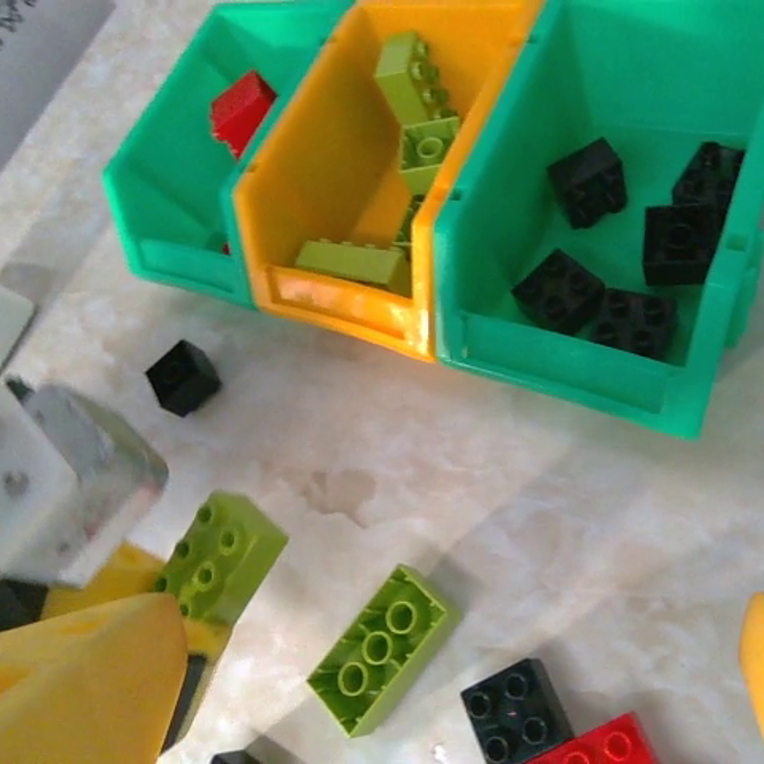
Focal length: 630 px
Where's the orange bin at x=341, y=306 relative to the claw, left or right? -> left
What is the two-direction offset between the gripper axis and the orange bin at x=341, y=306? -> left 2.3 inches, down 1.1 inches
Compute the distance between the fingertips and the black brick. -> 6.6 inches
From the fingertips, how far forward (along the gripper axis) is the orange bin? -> 9.2 inches
